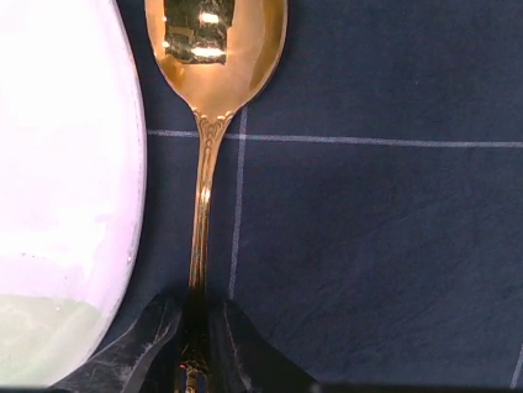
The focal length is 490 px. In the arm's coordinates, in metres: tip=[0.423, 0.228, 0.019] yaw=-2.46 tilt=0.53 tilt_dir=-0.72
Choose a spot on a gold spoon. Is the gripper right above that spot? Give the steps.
Gold spoon: at (216, 8)
Going straight down, the gripper lands at: (196, 309)
Offset right in the picture: about 0.006 m
Offset up in the picture: about 0.082 m
Picture right, in the arm's axes = (cos(yaw), sin(yaw)) = (cos(-2.46), sin(-2.46)) = (-0.777, -0.630)
Picture up, in the arm's axes = (-sin(yaw), cos(yaw)) = (0.630, -0.777)
Move = offset right * picture right + offset up * picture up = 0.006 * (-0.777, -0.630) + 0.082 * (0.630, -0.777) = (0.047, -0.067) m
New position = tip + move = (0.423, 0.228) + (0.047, -0.067) = (0.470, 0.161) m
Length of the move = sqrt(0.047^2 + (-0.067)^2) = 0.082 m
Lined up (within 0.02 m)? 0.082 >= 0.02, so no
